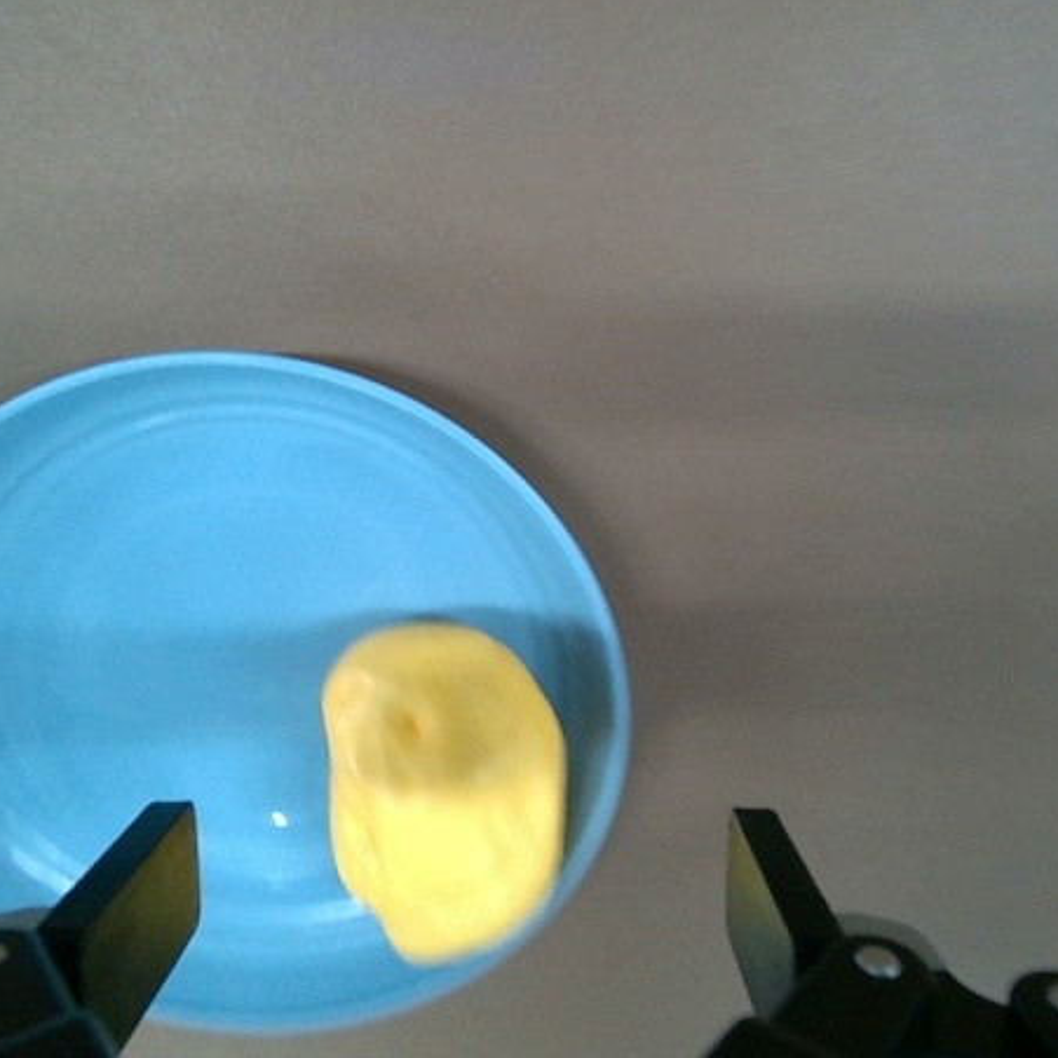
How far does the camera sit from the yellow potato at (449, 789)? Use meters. It's roughly 0.215 meters from the lens.
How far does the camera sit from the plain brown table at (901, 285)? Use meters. It's roughly 0.236 meters from the lens.
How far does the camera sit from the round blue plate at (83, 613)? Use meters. It's roughly 0.248 meters from the lens.
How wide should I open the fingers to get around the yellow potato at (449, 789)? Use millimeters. roughly 59 millimeters
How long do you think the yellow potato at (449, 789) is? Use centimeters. 8.5 centimeters or so.
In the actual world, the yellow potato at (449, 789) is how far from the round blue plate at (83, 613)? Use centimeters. Roughly 11.5 centimeters in a straight line.
